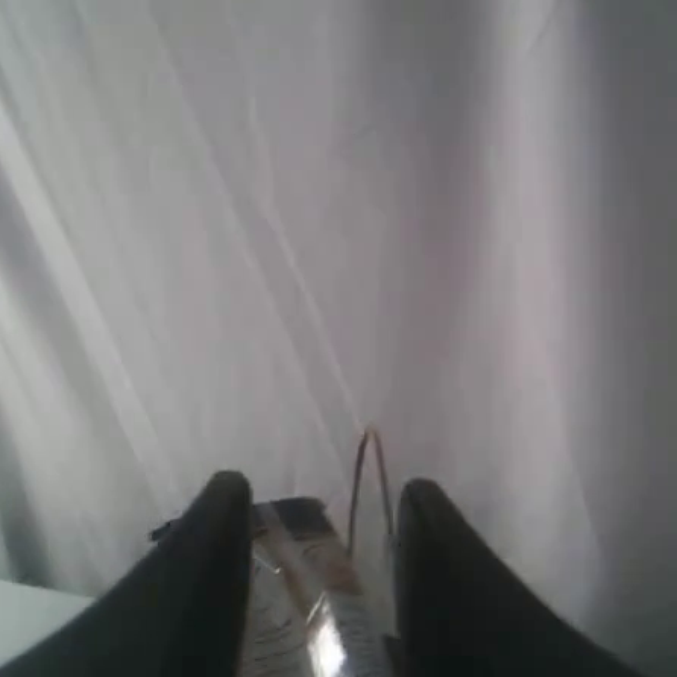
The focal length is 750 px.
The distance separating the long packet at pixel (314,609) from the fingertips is 0.213 m.
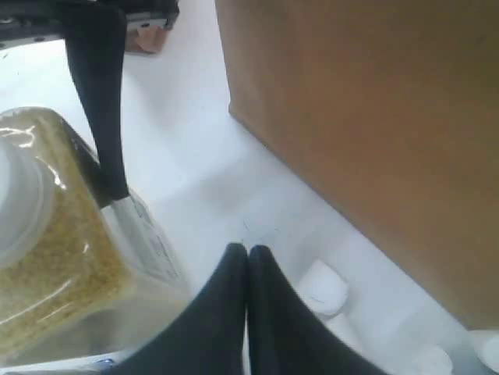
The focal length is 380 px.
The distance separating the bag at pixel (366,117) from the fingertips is 0.075 m.
